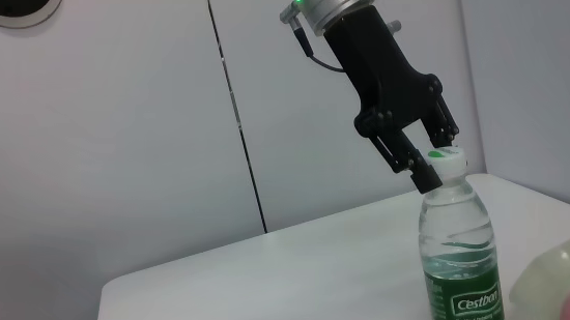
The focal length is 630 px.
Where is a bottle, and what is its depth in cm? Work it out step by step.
Position in the image: (456, 235)
Edges: (422, 261), (496, 250)
Span in the image = sqrt((496 - 422)^2 + (261 - 250)^2) = 75 px
Real span ≈ 5.7 cm
Distance from the camera = focal length * real span / span in the image = 630 * 5.7 / 75 = 47.9 cm
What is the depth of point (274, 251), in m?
0.849
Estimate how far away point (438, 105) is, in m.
0.477
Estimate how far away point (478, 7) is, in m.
0.861
